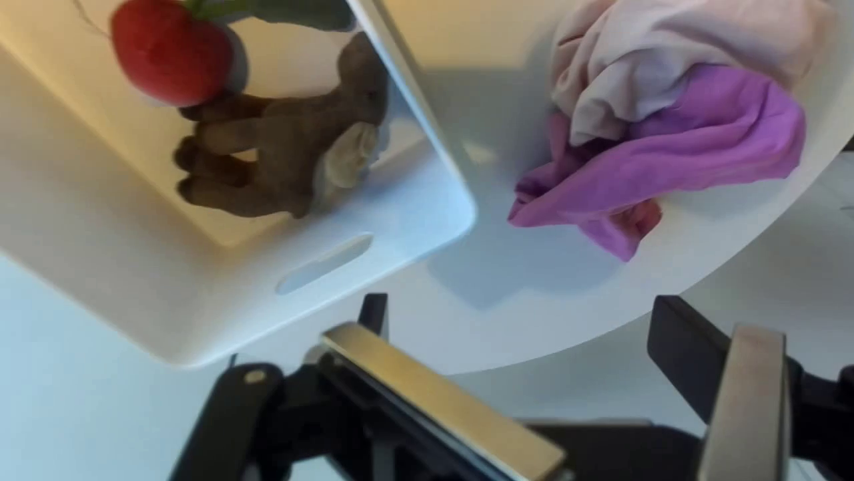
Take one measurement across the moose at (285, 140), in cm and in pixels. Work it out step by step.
Actual size ≈ 10.1 cm
Endpoints: (268, 98), (314, 206)
Size in the image = √((314 - 268)² + (206 - 98)²) = 117 px
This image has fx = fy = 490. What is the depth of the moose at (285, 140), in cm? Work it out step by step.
Depth = focal length × actual size / size in the image = 490 × 10.1 / 117 = 42.3 cm
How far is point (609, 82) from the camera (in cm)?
38.5
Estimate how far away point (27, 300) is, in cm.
56.5
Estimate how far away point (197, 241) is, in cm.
49.3
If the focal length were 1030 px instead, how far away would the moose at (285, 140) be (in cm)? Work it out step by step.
Depth = focal length × actual size / size in the image = 1030 × 10.1 / 117 = 88.9 cm
